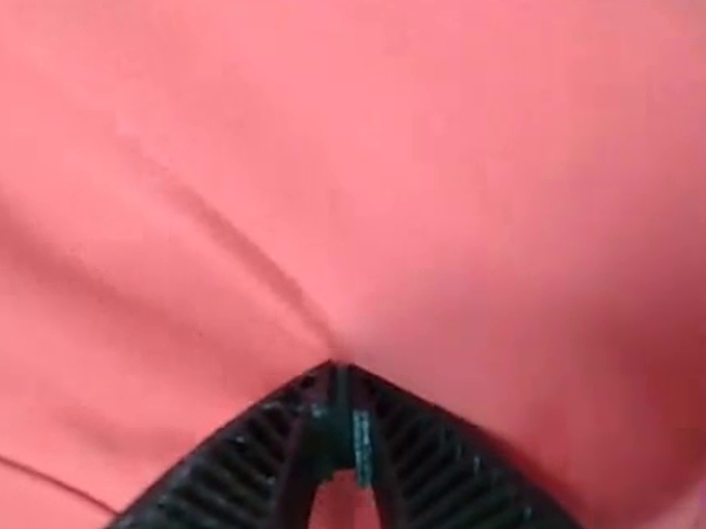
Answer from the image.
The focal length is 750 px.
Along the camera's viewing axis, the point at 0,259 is 13 centimeters out.
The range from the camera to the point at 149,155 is 11 centimeters.
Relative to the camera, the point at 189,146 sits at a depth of 11 centimeters.
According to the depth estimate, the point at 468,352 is 12 centimeters from the camera.
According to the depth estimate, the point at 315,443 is 12 centimeters from the camera.
